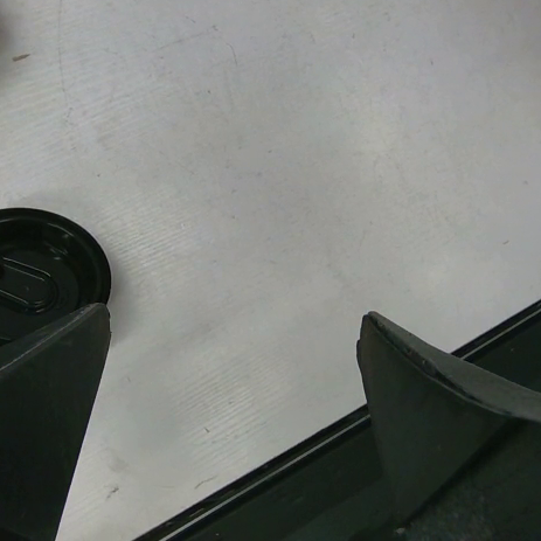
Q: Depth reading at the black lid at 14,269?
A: 26.5cm
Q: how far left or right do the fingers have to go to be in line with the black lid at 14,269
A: Left 13.1cm
